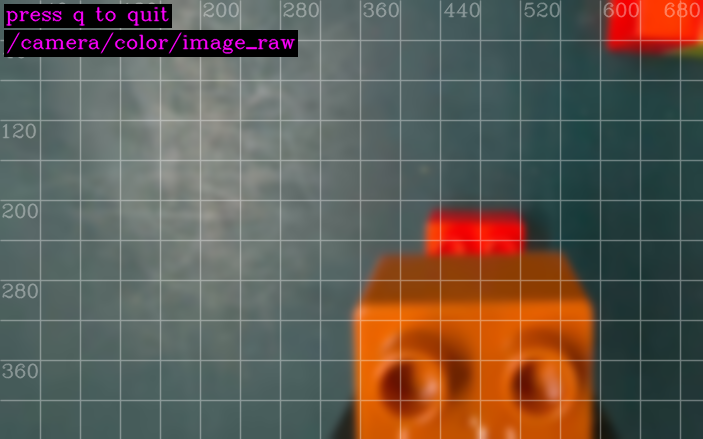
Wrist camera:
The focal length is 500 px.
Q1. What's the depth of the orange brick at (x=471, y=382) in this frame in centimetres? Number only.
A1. 6.9

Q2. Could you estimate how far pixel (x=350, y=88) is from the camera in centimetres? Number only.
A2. 17.7

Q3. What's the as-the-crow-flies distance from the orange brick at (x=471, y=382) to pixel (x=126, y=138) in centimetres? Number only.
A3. 16.5

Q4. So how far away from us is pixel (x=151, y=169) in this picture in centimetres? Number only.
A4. 19.6

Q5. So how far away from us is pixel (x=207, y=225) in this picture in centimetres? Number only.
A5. 19.6

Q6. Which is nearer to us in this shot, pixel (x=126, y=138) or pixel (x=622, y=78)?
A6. pixel (x=622, y=78)

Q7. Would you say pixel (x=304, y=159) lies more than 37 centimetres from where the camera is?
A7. Nope

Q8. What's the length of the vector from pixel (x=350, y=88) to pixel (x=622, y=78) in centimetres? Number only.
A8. 9.9

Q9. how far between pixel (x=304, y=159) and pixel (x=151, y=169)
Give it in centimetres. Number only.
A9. 5.5

